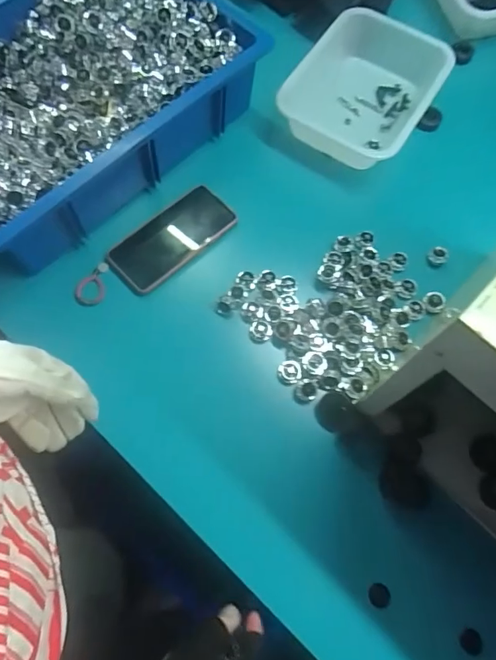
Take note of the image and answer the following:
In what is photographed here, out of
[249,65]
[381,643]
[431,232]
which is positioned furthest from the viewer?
[431,232]

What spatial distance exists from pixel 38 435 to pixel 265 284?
1.035 ft

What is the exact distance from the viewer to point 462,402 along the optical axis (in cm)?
55.3

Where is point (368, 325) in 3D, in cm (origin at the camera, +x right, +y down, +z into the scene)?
(15.1, -0.6, 58.0)

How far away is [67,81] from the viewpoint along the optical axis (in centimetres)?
62.8

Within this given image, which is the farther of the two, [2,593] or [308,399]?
[308,399]

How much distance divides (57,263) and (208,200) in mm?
221

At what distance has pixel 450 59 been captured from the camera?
734mm

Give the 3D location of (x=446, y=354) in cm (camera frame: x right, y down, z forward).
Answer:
(14.4, 1.8, 33.9)

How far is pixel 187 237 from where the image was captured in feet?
2.033

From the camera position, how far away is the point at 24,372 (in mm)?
407

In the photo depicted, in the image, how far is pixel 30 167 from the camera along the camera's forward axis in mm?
537

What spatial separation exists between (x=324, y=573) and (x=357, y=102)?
0.693 meters

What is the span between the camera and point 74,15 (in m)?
0.625

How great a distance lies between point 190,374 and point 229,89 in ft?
1.236

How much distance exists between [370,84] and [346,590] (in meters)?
0.748

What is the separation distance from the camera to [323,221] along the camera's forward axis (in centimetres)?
74.1

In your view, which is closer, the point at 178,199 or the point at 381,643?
the point at 381,643

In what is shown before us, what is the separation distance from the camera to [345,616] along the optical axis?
47.5 centimetres

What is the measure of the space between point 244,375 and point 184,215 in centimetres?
23.7

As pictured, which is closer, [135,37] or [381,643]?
[381,643]

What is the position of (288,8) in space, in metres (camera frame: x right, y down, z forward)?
(0.072, -0.575, 0.815)

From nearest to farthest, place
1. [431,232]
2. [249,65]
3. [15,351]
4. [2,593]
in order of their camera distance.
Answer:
[2,593]
[15,351]
[249,65]
[431,232]
